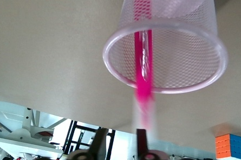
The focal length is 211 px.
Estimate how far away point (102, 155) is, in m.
0.150
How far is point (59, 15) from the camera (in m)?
0.263
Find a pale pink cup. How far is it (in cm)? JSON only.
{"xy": [175, 0], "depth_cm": 13.3}
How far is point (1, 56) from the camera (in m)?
0.372
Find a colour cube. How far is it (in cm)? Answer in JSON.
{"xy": [231, 146], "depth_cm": 56.6}
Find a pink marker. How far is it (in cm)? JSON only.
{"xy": [143, 65], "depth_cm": 16.8}
